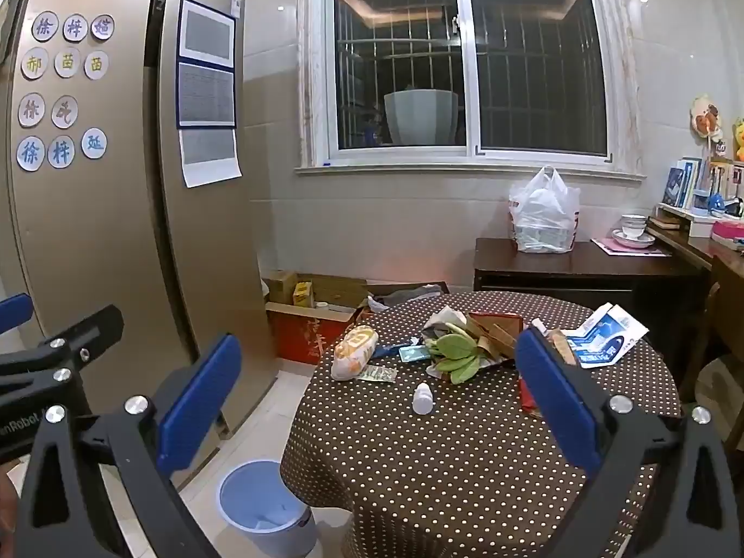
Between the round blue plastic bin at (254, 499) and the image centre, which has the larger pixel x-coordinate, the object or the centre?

the centre

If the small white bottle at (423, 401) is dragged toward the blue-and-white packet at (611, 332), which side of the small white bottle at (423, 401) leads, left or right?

right

